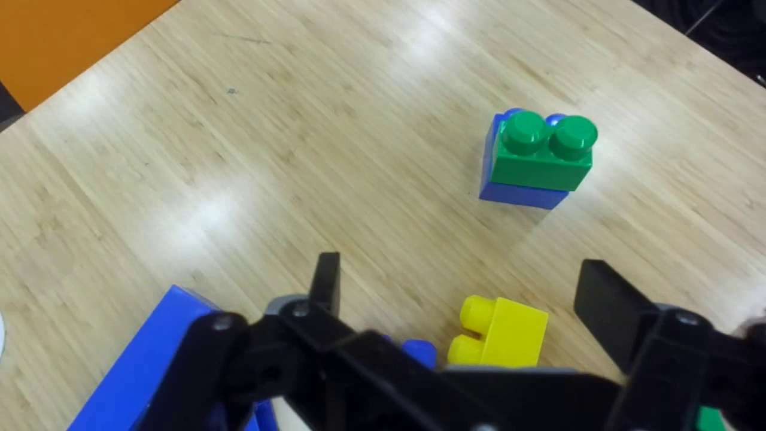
Which way does the square blue block located at (517, 195) need to move, left or right, to be horizontally centred in the photo?
left

Is the green block located at (543, 156) narrow enough for a parallel gripper with a 1 in stroke? Return a boolean.
false

Tell me: right or left, which way does the green block located at (543, 156) have to move to be centred across the width of the photo?
left

